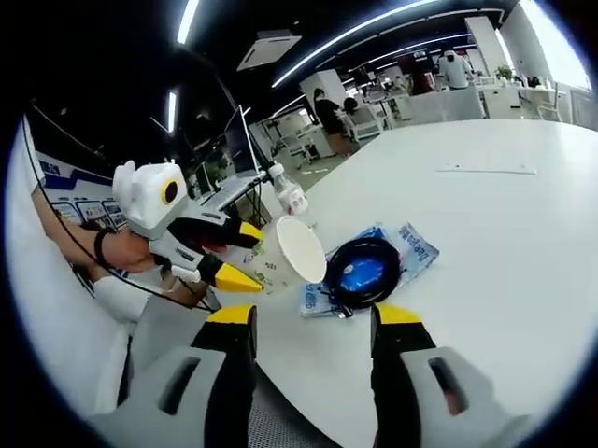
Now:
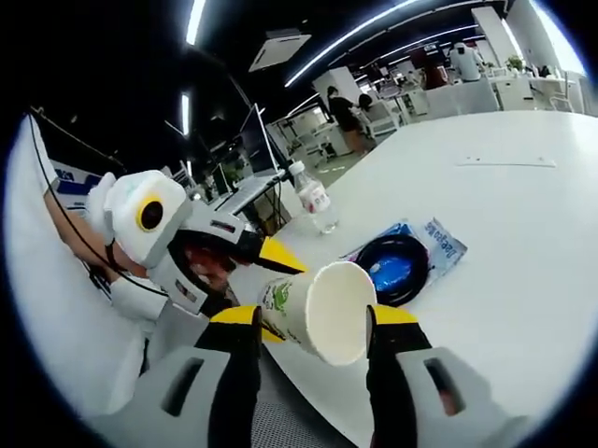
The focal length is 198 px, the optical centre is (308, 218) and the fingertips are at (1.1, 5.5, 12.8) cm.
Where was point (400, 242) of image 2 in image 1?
[373, 244]
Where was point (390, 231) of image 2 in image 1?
[364, 234]
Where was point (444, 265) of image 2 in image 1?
[416, 268]
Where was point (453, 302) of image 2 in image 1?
[424, 304]
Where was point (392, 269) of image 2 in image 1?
[365, 270]
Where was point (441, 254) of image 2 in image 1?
[413, 257]
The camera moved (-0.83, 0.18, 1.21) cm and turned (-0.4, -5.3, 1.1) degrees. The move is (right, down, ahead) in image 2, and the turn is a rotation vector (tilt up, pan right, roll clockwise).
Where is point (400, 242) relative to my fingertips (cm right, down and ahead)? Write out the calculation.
Match in image 1: (373, 244)
Lens distortion: small
Without the rotation = (373, 244) rotated by (0.4, 5.3, -1.1) degrees = (394, 242)
Shift in x = 394 - 400 = -6 px, too small to triangulate
Depth ≈ 26.8 cm
Right of the camera ≈ 13.6 cm
Down from the camera ≈ 3.5 cm
Offset = (right, down, depth) - fingertips = (13.6, 3.5, 26.8) - (1.1, 5.5, 12.8) = (12.5, -2.0, 14.0) cm
If I closed now, would that point be between the fingertips? no
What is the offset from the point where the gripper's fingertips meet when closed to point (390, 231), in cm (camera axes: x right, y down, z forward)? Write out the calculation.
Match in image 1: (364, 234)
Lens distortion: small
Without the rotation = (364, 234) rotated by (0.4, 5.3, -1.1) degrees = (385, 232)
Shift in x = 385 - 390 = -5 px, too small to triangulate
Depth ≈ 32.3 cm
Right of the camera ≈ 14.2 cm
Down from the camera ≈ 2.2 cm
Offset = (right, down, depth) - fingertips = (14.2, 2.2, 32.3) - (1.1, 5.5, 12.8) = (13.1, -3.3, 19.5) cm
If I closed now, would that point be between the fingertips? no
